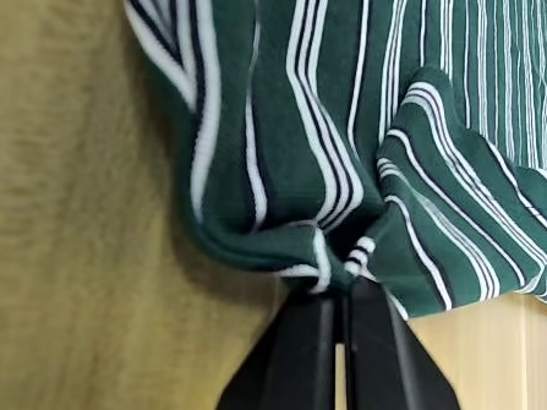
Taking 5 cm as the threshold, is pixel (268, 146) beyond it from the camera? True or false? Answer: True
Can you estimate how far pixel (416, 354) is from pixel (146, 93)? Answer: 8.2 cm
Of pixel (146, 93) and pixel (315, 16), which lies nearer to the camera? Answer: Pixel (146, 93)
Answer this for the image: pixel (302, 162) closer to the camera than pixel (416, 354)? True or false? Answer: False
